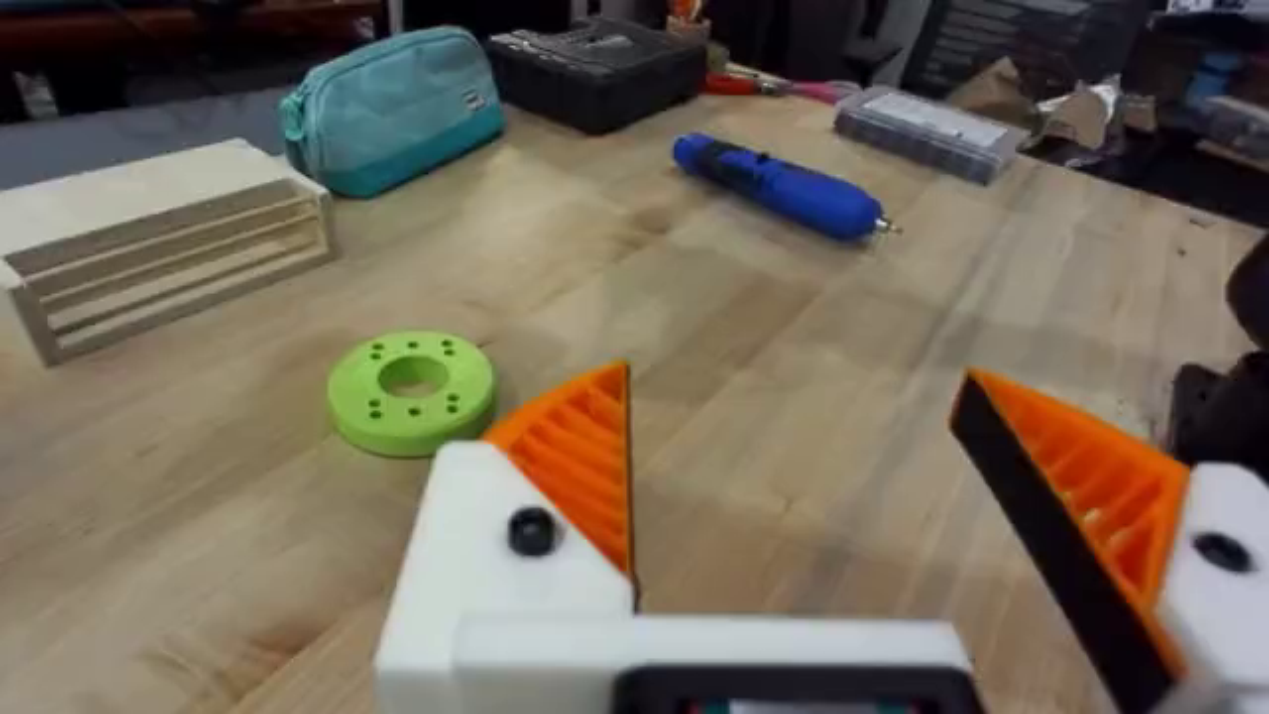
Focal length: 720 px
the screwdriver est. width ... 5 centimeters
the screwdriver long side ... 22 centimeters
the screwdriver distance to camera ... 63 centimeters
